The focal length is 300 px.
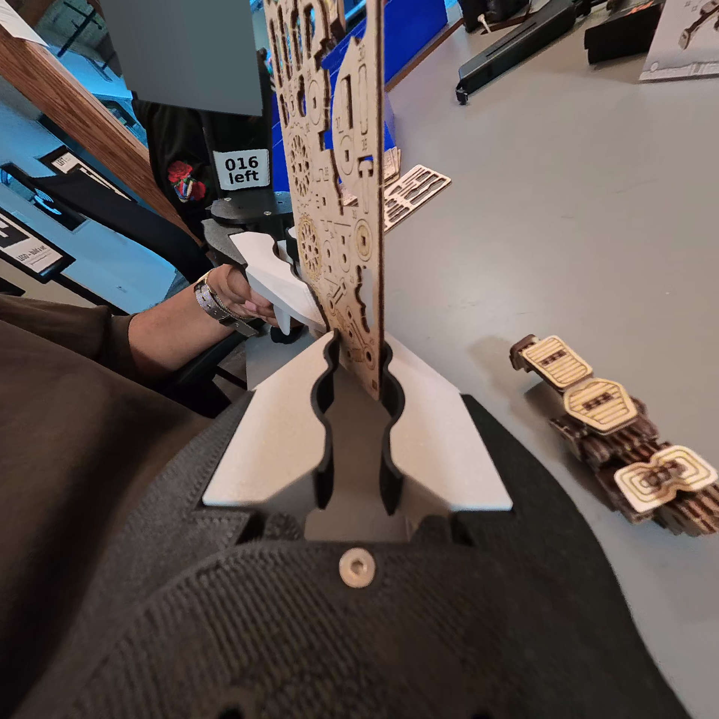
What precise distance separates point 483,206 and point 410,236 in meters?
0.071

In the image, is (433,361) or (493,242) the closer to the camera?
(433,361)

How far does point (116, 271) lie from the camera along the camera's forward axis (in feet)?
12.774

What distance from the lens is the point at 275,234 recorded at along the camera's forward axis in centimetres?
22.8

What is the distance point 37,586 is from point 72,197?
3.856 ft

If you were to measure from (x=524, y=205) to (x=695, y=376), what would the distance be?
0.172 metres

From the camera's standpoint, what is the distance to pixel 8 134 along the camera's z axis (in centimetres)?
374.8

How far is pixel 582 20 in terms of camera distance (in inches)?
13.89

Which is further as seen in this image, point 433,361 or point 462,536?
point 433,361

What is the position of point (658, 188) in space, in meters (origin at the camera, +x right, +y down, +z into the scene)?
(0.181, -0.103, 0.182)

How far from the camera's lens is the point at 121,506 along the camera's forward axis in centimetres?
21.2

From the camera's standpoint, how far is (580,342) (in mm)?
159

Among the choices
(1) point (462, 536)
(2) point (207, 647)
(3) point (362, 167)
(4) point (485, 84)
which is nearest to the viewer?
(2) point (207, 647)

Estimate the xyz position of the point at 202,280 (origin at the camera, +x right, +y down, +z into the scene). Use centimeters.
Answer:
(-15.8, -7.9, 30.3)

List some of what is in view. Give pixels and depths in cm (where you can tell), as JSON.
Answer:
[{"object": "partly assembled wooden model", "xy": [607, 428], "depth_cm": 10.1}, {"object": "laser-cut wooden sheet", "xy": [342, 187]}]

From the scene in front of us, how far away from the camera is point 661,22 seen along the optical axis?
218 millimetres

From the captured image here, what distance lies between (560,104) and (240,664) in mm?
427

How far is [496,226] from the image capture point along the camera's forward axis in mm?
243
